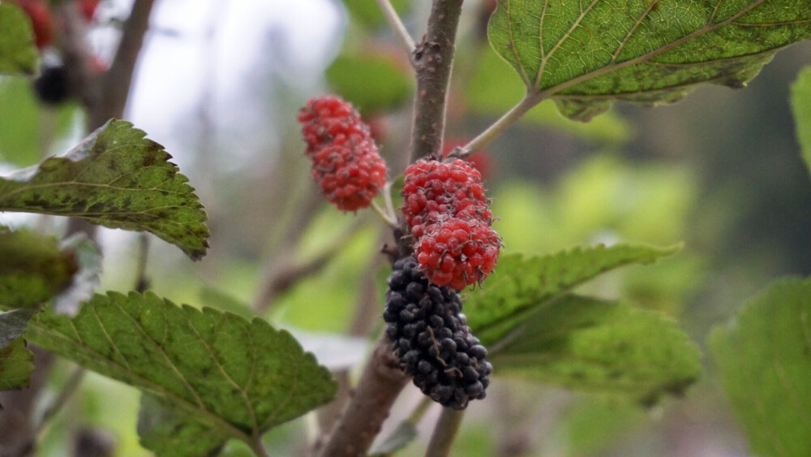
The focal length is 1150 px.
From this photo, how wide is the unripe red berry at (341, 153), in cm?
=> approx. 1.1 cm
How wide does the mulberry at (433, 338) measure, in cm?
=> approx. 1.2 cm
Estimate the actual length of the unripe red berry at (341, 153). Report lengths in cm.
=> approx. 2.1 cm
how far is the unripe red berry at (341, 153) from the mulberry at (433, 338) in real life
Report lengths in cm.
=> approx. 4.3 cm
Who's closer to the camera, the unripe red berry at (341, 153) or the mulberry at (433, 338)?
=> the mulberry
